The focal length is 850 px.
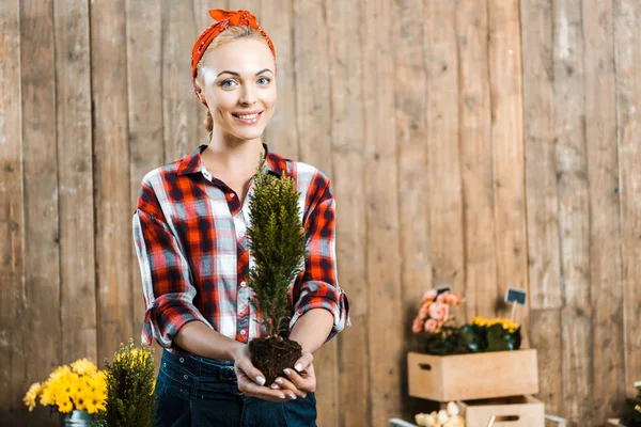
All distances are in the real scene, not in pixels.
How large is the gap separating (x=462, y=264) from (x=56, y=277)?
1.79 meters

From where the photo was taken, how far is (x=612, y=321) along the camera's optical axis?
4.12 metres

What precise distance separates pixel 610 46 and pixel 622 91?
8.9 inches

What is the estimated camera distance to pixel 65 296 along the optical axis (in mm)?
3537

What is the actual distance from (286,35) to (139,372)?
2679mm

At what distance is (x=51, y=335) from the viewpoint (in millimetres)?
3533

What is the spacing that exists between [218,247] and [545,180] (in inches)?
114

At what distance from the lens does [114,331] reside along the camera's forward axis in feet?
11.7

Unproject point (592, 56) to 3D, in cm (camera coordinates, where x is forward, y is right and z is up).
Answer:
(412, 132, 76)

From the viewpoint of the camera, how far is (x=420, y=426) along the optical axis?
3.54 meters

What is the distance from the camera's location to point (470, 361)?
3527mm

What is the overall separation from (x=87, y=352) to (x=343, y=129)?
4.76 feet

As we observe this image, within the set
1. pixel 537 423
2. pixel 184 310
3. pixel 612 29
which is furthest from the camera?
pixel 612 29

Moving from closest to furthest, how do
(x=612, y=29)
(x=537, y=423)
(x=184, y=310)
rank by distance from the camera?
(x=184, y=310), (x=537, y=423), (x=612, y=29)

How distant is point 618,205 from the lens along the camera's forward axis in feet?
13.6

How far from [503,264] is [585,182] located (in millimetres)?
588

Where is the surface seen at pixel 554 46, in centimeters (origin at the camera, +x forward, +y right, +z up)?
(406, 112, 80)

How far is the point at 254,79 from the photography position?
138 cm

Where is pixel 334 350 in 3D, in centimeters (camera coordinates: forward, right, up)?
(374, 6, -60)

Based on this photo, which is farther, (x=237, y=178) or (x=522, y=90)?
(x=522, y=90)

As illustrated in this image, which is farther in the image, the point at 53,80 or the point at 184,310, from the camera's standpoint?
the point at 53,80

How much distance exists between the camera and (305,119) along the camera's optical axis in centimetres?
373
